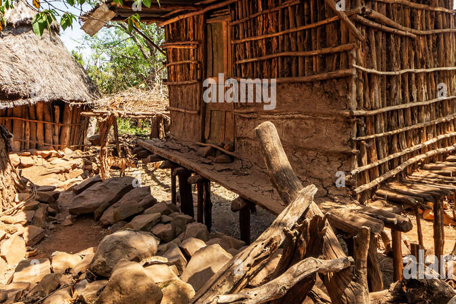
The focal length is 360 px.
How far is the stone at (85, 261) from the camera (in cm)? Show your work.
Edges: (96, 247), (71, 273)
Real size ≈ 43.0 cm
Apparent size = √((96 − 71)² + (273 − 247)²) = 36 px
Depth = focal length × real size ÷ apparent size = 360 × 43.0 ÷ 36 = 430.0 cm
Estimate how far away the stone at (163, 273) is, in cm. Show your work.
Edges: (147, 274), (178, 274)
Real size ≈ 29.8 cm
Apparent size = 178 − 147 = 31 px
Depth = focal length × real size ÷ apparent size = 360 × 29.8 ÷ 31 = 346.1 cm
